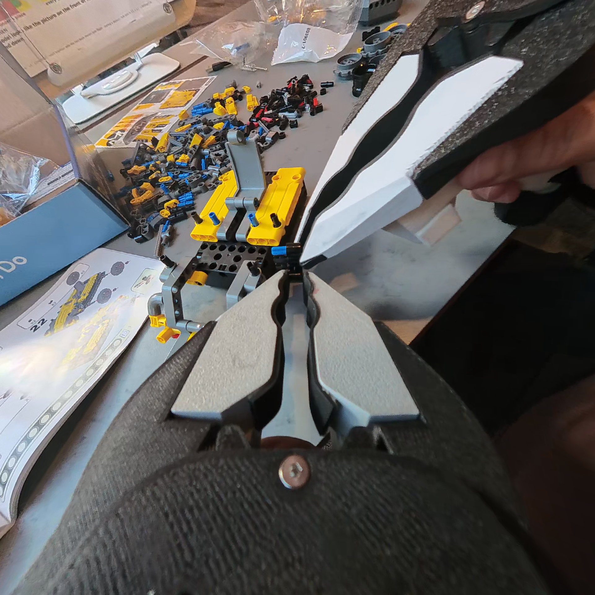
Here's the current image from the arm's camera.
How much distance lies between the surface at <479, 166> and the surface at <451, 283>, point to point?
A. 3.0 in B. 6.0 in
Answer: A.
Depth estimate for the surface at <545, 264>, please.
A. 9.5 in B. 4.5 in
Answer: A.
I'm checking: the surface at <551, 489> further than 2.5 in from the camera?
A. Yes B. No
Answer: A.
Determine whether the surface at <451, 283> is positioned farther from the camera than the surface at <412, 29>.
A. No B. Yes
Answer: B.
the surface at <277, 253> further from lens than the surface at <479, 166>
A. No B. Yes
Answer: B.
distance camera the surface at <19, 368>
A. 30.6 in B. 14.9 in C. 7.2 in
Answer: C.
